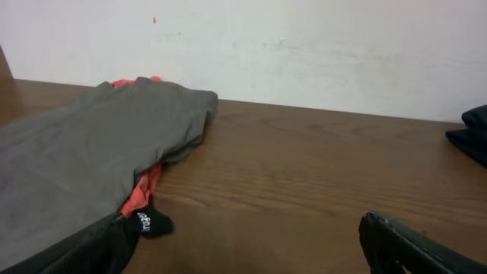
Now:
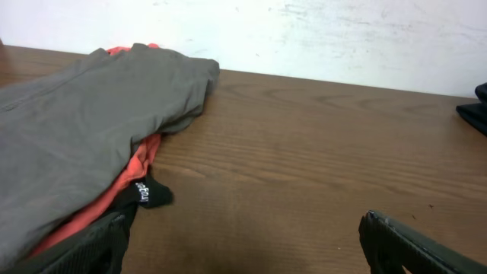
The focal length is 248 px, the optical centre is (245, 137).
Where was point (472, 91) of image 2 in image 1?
[459, 117]
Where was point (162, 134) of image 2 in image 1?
[163, 164]
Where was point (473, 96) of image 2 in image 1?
[460, 121]
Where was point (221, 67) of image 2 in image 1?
[219, 98]
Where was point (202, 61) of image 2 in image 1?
[201, 93]
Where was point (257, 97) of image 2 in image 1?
[254, 126]
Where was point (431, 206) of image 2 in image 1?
[424, 232]
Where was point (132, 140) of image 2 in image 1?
[135, 171]
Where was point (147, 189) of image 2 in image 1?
[148, 218]
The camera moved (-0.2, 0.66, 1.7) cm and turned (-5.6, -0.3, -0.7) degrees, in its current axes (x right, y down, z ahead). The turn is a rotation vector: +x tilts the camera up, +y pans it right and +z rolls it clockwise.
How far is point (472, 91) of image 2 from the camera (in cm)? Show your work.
Same point in image 1: (459, 117)
Lens distortion: small
With the camera's turn undone = (459, 117) rotated by (5.6, 0.3, 0.7) degrees = (464, 95)
Parallax in x = 464 - 472 = -8 px, too small to triangulate
Depth ~ 61.0 cm
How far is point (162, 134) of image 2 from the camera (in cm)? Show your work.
Same point in image 1: (163, 164)
Lens distortion: small
With the camera's turn undone = (163, 164) rotated by (5.6, 0.3, 0.7) degrees = (165, 139)
Parallax in y = 139 - 134 = 5 px, too small to triangulate
Depth ~ 36.5 cm
